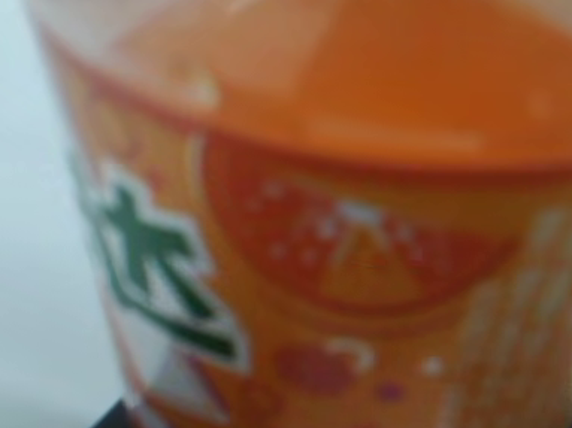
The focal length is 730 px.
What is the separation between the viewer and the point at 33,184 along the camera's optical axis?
0.282 metres

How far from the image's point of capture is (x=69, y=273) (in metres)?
0.252

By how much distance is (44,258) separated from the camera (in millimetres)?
257

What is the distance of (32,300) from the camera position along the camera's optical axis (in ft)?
0.799

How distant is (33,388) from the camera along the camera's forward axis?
221 mm

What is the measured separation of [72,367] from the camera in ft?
0.746

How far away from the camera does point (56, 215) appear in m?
0.272

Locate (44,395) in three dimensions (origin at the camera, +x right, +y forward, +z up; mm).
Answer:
(-70, 220, -53)

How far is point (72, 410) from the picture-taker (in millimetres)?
217

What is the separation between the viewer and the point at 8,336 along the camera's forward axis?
0.234 meters
